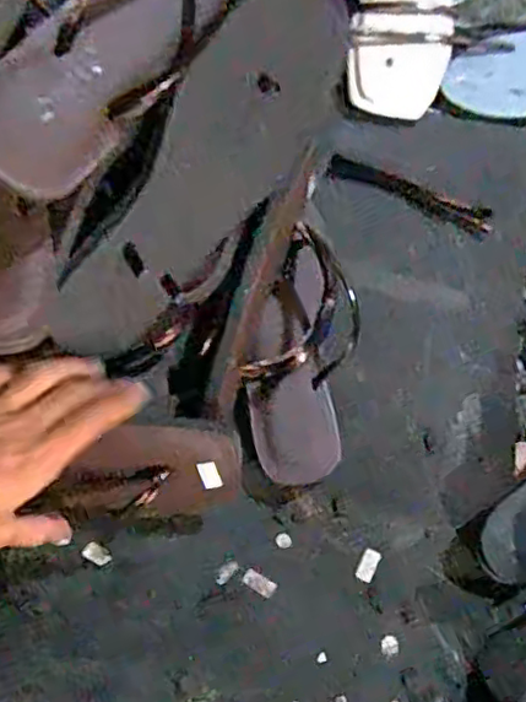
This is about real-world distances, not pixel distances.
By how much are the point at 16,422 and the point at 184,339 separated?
137 mm

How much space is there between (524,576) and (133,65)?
420 mm

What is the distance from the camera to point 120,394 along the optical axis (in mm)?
466

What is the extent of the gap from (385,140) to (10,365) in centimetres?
40.9

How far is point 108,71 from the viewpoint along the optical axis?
0.417 metres

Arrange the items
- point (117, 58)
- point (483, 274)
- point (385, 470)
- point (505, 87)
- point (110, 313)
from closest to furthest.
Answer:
1. point (117, 58)
2. point (110, 313)
3. point (385, 470)
4. point (483, 274)
5. point (505, 87)

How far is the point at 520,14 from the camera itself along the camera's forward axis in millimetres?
782

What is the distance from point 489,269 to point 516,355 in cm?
8.2

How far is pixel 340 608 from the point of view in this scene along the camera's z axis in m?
0.502

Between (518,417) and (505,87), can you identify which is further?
(505,87)

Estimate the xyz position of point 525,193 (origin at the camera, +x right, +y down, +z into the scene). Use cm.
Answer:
(24.3, -14.2, 67.5)

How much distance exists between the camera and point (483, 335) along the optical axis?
0.601 m

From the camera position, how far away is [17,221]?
420mm

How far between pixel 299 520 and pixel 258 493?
38mm

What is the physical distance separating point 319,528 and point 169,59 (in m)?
0.321

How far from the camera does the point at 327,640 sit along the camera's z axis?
0.492 m

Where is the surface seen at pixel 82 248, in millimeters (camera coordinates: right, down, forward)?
(-108, -58, 450)

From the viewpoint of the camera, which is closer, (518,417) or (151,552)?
(151,552)

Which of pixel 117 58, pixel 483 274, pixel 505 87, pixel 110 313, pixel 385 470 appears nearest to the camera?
pixel 117 58

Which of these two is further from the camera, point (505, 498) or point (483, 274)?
point (483, 274)

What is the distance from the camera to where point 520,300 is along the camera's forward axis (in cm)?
62.4

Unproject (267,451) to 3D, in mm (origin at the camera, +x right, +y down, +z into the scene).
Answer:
(4, 78, 536)

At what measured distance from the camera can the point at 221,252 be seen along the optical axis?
49.6cm
